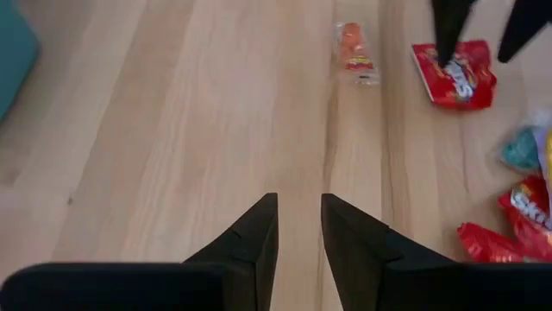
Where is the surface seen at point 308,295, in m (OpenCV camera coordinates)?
(0.021, 0.095, 0.193)

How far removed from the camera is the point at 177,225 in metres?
0.206

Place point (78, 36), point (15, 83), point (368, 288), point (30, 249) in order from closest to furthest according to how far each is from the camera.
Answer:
point (368, 288)
point (30, 249)
point (15, 83)
point (78, 36)

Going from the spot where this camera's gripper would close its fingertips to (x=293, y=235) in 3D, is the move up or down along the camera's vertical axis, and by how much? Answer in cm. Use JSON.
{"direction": "down", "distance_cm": 3.8}

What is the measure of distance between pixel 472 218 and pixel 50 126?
1.144 ft

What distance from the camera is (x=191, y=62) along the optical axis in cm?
25.8

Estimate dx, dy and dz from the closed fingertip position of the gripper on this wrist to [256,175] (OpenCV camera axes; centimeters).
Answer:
(-2.7, -0.5, 11.2)

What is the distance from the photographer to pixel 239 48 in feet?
0.871

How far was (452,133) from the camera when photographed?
0.792ft

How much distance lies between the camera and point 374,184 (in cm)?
22.3

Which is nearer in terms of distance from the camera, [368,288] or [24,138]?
[368,288]

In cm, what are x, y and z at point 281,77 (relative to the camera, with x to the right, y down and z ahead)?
(0.3, -7.4, 25.6)

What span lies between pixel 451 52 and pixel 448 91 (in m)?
0.039

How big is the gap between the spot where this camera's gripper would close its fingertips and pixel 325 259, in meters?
0.109

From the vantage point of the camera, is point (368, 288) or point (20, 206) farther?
point (20, 206)

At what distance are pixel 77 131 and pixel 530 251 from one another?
0.354 meters

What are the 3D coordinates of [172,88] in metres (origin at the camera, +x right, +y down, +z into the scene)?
(-0.093, -0.062, 0.247)

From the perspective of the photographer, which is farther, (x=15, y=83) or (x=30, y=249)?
(x=15, y=83)

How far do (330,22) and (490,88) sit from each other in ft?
0.519

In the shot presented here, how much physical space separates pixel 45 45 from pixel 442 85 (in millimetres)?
366

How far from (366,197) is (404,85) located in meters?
0.115

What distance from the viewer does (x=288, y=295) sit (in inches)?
7.57

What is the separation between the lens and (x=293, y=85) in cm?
25.3

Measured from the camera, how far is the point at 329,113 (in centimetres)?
24.4

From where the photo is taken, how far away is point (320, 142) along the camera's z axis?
234mm

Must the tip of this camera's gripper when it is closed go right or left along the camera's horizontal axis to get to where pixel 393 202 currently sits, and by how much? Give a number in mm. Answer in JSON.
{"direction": "right", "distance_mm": 80}

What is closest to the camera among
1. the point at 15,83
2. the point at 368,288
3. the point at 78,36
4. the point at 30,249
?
the point at 368,288
